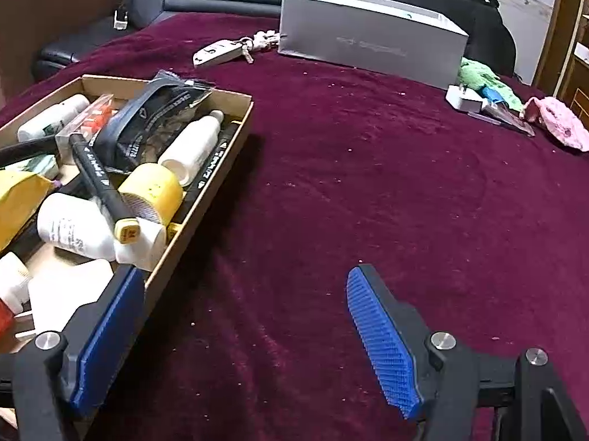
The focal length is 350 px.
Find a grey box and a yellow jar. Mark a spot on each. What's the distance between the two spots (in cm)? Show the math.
Grey box: at (369, 37), depth ≈ 45.9 cm
Yellow jar: at (150, 194), depth ≈ 20.4 cm
Difference in the image plane ≈ 32.3 cm
Depth difference = 45.9 − 20.4 = 25.5 cm
Distance = √(difference in the image plane² + depth difference²) = √(32.3² + 25.5²) = 41.2 cm
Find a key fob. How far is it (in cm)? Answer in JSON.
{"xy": [216, 51], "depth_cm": 47.7}
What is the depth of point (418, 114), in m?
0.403
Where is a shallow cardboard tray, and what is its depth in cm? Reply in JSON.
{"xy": [177, 243], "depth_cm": 19.1}
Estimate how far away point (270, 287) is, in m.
0.204
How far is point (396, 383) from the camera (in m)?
0.067
